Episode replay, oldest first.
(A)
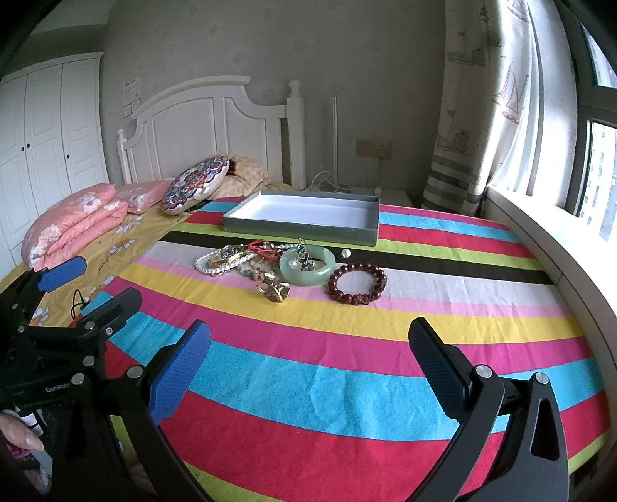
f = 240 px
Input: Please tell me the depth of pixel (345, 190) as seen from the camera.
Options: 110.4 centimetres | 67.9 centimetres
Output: 110.4 centimetres
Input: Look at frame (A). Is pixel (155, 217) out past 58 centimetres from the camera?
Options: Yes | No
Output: Yes
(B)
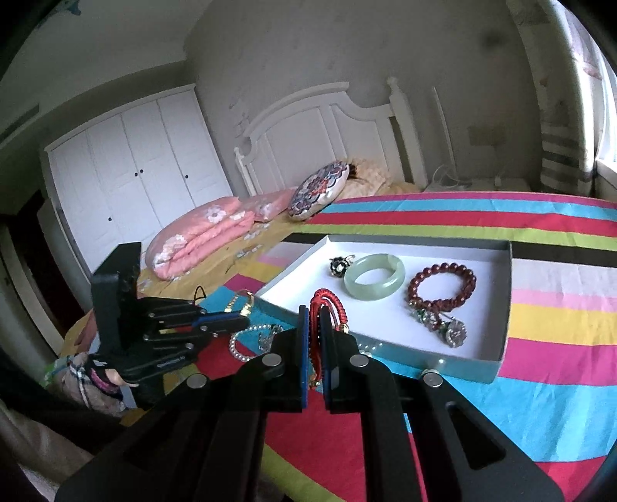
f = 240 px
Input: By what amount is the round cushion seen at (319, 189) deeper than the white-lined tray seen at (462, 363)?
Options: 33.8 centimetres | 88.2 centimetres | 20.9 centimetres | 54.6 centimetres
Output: 88.2 centimetres
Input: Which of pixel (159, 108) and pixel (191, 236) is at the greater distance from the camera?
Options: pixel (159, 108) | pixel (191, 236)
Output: pixel (159, 108)
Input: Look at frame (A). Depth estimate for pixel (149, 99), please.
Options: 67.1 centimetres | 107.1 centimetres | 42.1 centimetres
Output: 107.1 centimetres
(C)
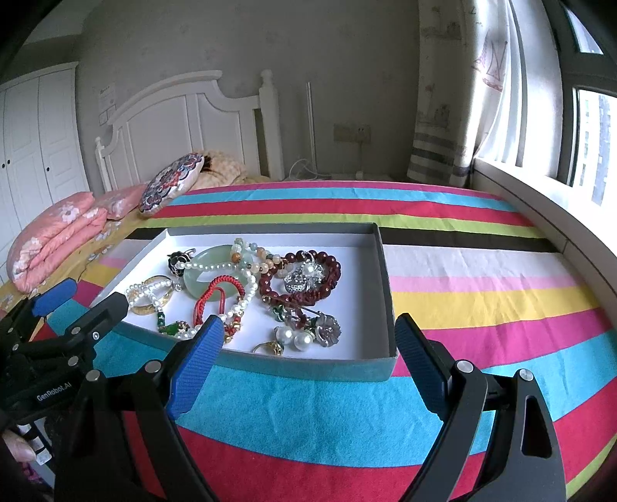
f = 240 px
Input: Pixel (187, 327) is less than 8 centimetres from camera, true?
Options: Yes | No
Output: No
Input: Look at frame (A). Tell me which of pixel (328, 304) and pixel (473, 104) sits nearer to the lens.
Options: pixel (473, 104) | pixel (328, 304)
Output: pixel (328, 304)
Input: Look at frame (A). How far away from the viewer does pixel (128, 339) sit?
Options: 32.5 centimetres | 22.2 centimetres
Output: 22.2 centimetres
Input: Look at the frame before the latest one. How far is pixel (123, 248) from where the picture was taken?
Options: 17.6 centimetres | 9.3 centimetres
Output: 17.6 centimetres
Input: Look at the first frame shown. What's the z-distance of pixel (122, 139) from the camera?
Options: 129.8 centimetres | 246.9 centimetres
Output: 129.8 centimetres
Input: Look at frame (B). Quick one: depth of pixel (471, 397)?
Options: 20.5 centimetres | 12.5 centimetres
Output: 12.5 centimetres
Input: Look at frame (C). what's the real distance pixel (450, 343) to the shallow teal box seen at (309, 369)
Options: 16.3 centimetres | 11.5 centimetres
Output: 11.5 centimetres
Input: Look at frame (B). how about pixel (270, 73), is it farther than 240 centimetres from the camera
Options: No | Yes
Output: No
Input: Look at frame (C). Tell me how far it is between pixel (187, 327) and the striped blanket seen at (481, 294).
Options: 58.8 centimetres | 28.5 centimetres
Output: 28.5 centimetres
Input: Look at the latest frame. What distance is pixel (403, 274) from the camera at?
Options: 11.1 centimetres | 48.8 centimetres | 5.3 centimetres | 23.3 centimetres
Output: 23.3 centimetres
